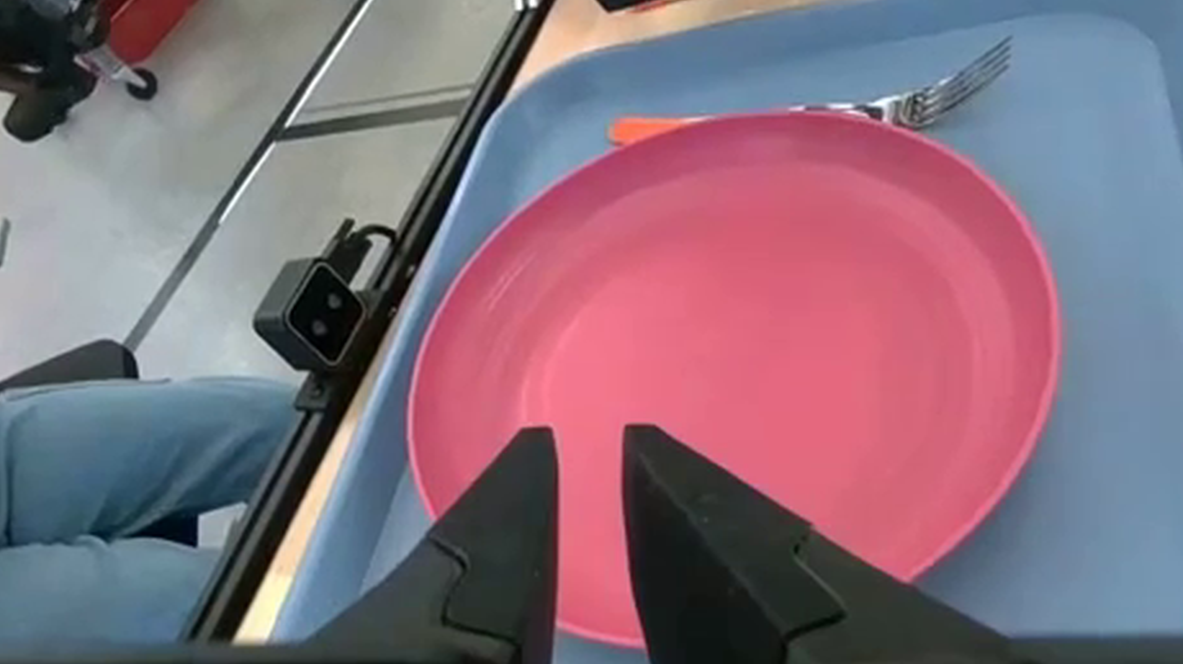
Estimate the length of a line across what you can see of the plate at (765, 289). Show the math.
Actual size ≈ 24.2 cm
Edge pixels: (410, 447), (1052, 290)
Size in pixels = √((1052 - 410)² + (447 - 290)²) = 661 px
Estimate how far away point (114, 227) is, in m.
2.733
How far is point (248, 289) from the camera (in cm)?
216.8
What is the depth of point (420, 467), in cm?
33.0
